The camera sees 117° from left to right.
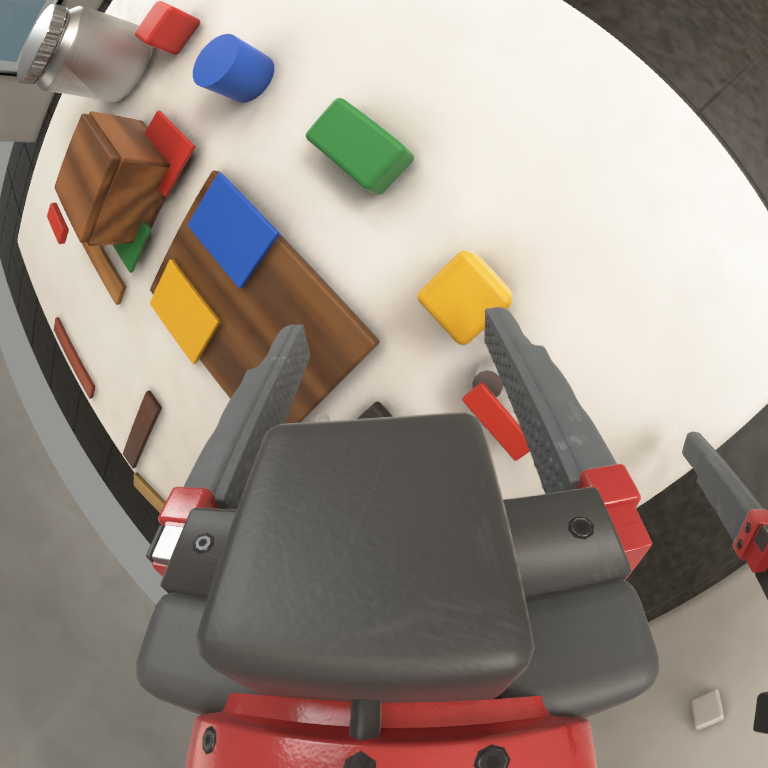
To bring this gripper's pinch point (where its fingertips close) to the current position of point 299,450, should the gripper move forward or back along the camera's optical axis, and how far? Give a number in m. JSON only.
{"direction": "back", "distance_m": 0.120}

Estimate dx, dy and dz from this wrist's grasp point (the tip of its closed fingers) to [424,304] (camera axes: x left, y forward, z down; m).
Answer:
(-0.017, 0.034, -0.020)

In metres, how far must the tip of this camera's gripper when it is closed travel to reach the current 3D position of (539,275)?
0.125

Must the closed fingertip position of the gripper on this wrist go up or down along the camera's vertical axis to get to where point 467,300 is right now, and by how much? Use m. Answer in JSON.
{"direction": "up", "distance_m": 0.021}

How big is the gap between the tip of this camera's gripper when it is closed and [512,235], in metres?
0.124

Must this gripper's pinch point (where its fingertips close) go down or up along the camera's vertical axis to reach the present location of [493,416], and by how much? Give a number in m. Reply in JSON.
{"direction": "down", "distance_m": 0.044}

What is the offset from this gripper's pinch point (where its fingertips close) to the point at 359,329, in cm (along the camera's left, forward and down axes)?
(2.3, 10.3, -1.6)

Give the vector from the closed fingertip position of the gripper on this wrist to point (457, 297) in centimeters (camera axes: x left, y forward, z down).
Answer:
(-3.4, 2.6, -2.2)

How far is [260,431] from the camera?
0.355ft

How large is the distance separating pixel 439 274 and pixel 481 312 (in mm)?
30

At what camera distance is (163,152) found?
0.277 meters

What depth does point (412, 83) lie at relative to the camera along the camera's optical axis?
211 millimetres

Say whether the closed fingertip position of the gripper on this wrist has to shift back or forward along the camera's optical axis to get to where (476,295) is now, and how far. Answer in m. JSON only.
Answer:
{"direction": "forward", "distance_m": 0.022}

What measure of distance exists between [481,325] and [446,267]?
3.6 cm

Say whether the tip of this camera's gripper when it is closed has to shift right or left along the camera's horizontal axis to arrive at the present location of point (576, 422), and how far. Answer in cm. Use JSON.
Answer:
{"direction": "right", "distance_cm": 4.6}

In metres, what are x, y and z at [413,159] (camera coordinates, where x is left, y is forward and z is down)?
(-0.020, 0.225, -0.154)

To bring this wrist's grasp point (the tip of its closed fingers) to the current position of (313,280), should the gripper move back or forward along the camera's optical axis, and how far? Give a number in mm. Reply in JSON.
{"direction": "forward", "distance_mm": 104}

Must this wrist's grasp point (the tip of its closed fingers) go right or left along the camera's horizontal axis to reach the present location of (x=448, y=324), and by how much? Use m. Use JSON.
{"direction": "right", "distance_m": 0.030}

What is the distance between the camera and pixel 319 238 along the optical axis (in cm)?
27.2

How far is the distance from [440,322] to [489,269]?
1.86 inches
